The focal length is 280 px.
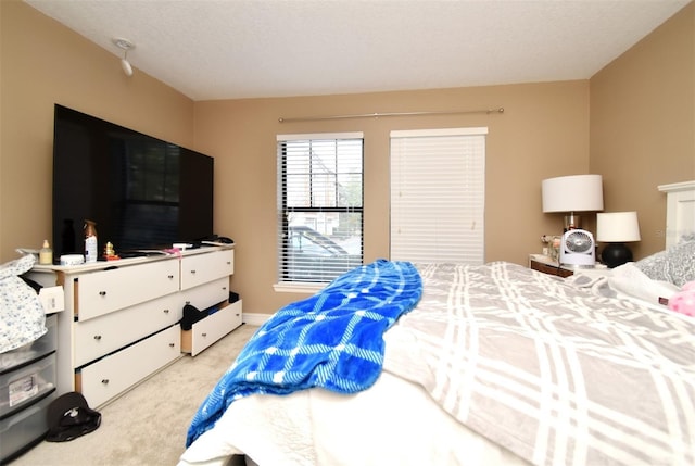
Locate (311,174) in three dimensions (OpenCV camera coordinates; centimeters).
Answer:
(-40, -65, 314)

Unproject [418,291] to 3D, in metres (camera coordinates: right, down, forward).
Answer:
(0.33, 0.28, 1.33)

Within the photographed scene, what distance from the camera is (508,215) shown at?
2.88 meters

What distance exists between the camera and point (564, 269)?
225 centimetres

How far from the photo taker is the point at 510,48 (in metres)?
2.24

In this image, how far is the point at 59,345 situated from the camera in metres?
1.59

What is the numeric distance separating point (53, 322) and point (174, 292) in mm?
742

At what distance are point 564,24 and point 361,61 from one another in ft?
4.79

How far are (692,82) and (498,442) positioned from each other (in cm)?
255

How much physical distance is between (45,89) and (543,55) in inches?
146

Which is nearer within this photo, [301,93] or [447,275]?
[447,275]

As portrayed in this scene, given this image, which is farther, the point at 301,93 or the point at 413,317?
the point at 301,93

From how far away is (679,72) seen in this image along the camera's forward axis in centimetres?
186

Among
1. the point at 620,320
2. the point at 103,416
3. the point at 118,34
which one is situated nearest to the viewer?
the point at 620,320

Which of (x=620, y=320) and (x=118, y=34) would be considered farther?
(x=118, y=34)

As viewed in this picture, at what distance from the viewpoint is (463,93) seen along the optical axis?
2.88 meters

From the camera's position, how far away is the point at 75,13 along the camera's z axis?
6.19ft

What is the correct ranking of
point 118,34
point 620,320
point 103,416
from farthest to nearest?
point 118,34, point 103,416, point 620,320

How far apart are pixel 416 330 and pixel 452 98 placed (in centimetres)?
274

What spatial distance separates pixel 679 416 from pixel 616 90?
2.81 meters

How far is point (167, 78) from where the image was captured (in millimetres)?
2758

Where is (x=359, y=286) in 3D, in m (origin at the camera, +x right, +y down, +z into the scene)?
(0.06, 0.26, 1.41)

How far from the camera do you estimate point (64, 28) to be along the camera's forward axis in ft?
6.54
